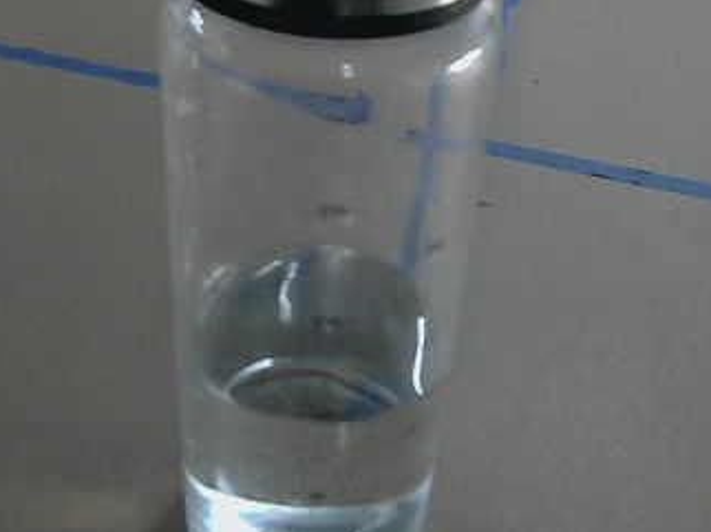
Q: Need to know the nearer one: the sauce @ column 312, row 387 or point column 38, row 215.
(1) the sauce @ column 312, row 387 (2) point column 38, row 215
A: (1) the sauce @ column 312, row 387
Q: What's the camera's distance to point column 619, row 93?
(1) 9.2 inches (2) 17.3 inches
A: (2) 17.3 inches
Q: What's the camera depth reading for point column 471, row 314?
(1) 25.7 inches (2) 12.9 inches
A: (2) 12.9 inches
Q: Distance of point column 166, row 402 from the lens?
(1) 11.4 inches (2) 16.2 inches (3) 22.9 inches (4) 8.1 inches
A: (1) 11.4 inches
